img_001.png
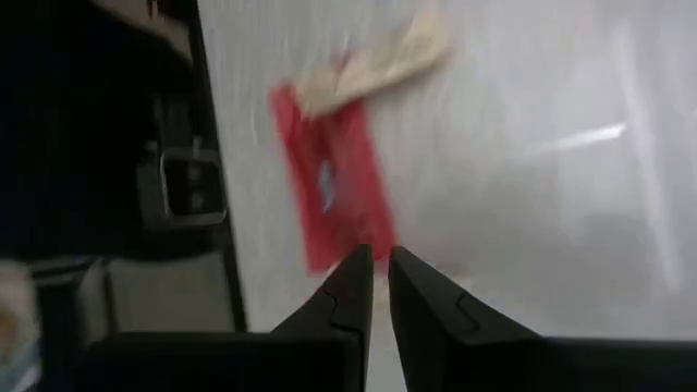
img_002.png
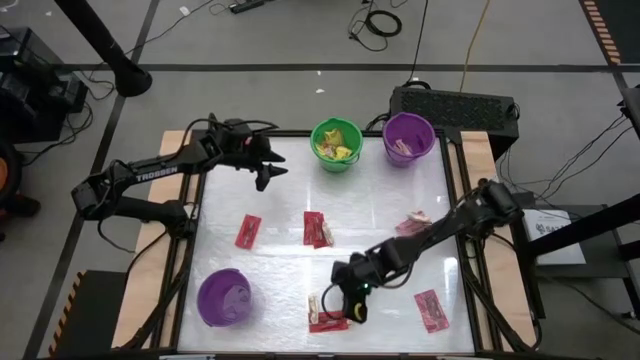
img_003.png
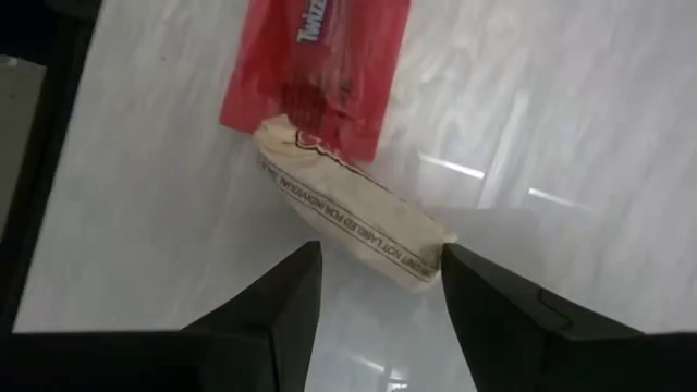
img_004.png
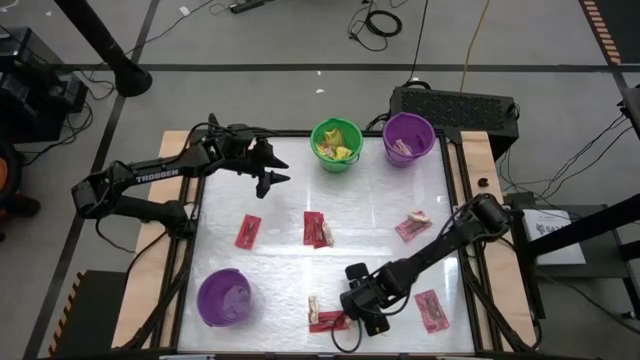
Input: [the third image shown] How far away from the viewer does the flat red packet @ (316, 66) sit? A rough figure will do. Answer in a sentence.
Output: The flat red packet @ (316, 66) sits 0.12 m from the camera.
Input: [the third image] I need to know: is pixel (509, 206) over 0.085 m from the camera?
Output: Yep.
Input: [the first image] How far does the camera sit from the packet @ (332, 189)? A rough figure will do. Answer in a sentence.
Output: From where the picture was taken, the packet @ (332, 189) is about 0.20 m away.
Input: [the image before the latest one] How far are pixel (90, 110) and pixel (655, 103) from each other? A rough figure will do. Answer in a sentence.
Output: Measured in 3D, the distance from pixel (90, 110) to pixel (655, 103) is 0.20 m.
